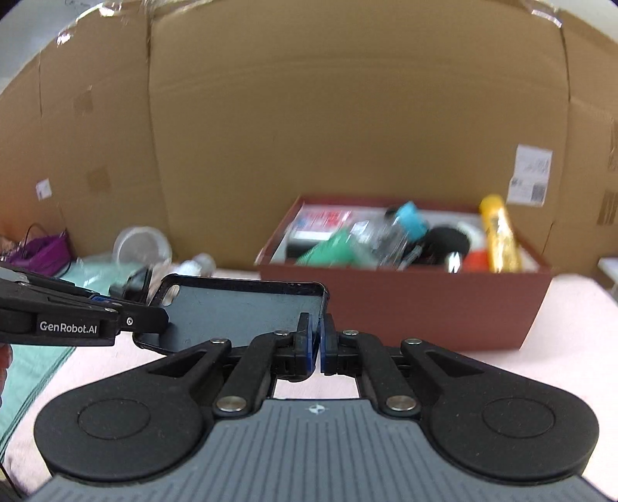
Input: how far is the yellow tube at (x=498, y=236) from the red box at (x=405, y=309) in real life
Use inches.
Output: Approximately 5.9 inches.
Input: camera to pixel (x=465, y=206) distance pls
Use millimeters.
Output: Approximately 348 millimeters.
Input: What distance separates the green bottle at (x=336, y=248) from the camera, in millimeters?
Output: Approximately 230 millimeters.
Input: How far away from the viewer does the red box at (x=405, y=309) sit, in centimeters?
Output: Approximately 21.7 centimeters.
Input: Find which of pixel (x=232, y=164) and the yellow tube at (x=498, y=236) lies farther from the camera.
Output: Pixel (x=232, y=164).
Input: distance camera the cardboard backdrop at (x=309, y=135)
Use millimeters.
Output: Approximately 337 millimeters.
